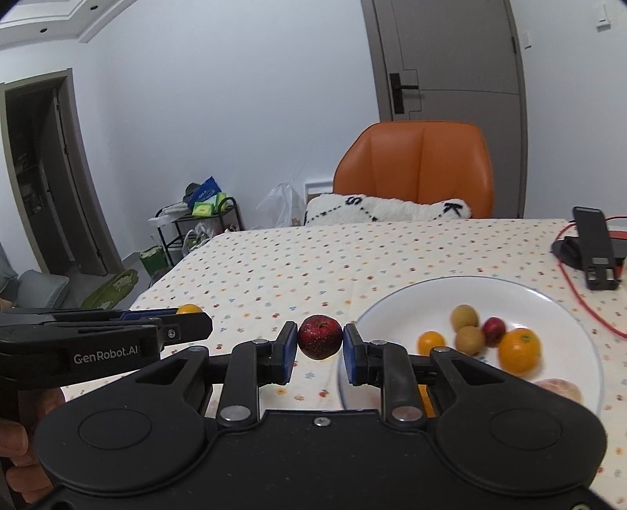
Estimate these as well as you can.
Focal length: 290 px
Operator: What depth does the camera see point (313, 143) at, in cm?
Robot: 165.8 centimetres
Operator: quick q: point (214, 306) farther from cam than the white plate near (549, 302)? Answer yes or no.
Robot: Yes
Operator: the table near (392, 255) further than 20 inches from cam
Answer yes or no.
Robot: No
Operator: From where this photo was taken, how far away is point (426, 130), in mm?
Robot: 745 millimetres
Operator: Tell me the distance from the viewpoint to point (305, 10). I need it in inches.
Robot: 48.8 inches
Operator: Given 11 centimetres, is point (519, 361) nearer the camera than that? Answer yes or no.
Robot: No
